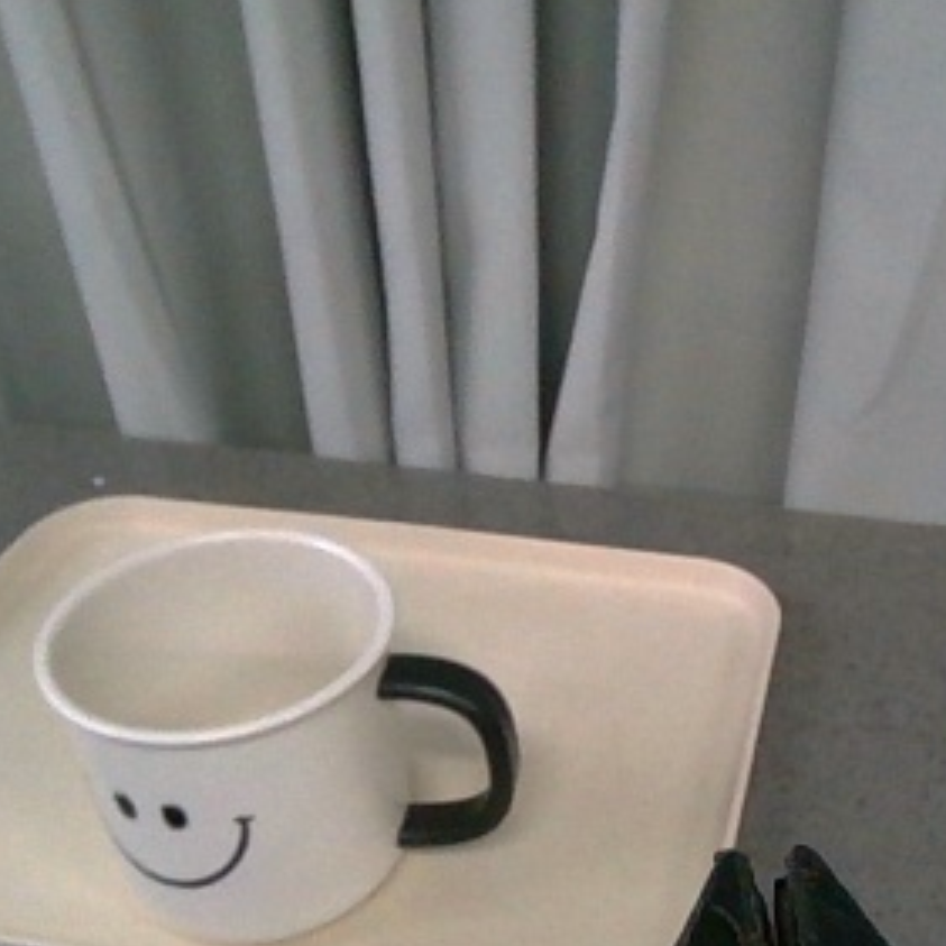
Measured across, the mug at (223, 674) comes to 0.087 meters.
